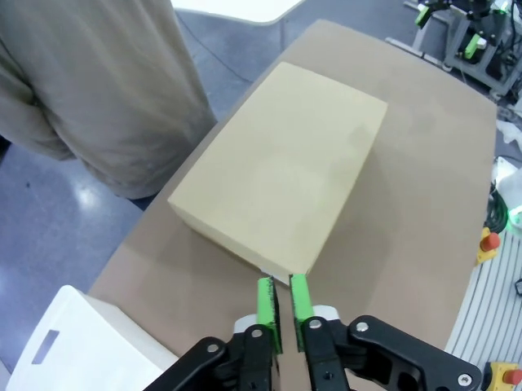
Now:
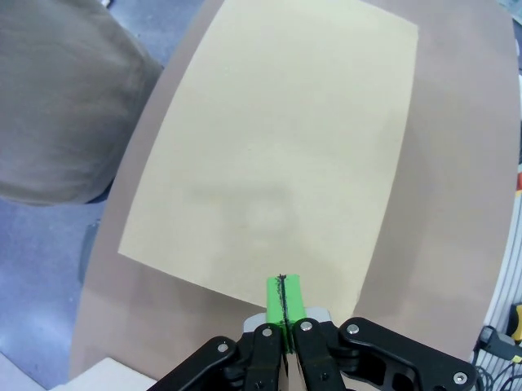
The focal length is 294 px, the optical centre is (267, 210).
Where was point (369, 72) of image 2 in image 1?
[348, 128]
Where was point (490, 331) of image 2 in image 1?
hidden
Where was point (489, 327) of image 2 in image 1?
hidden
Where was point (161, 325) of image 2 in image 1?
[170, 286]
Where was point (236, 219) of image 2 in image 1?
[249, 193]
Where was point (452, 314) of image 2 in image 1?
[413, 332]
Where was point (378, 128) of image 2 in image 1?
[347, 158]
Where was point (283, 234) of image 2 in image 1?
[276, 206]
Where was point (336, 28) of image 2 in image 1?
[332, 102]
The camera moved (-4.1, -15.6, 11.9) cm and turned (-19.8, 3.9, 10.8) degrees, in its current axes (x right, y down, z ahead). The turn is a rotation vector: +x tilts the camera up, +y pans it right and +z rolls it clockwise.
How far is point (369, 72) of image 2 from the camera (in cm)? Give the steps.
Match in image 1: (348, 128)
Lens distortion: too large to triangulate
Depth ≈ 25.5 cm
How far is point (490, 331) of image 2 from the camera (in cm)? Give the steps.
Match in image 1: hidden, so can't triangulate
Depth ≈ 46.6 cm
